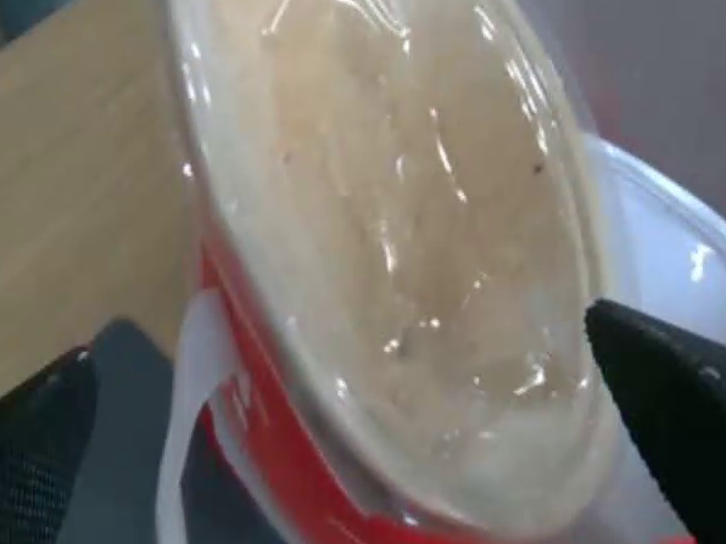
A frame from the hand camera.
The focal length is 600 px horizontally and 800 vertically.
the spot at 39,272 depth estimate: 42 cm
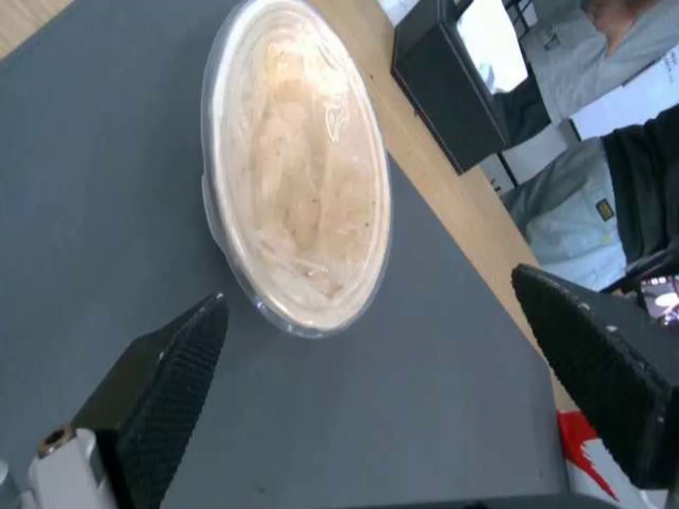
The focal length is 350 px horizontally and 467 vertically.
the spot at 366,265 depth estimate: 25 cm
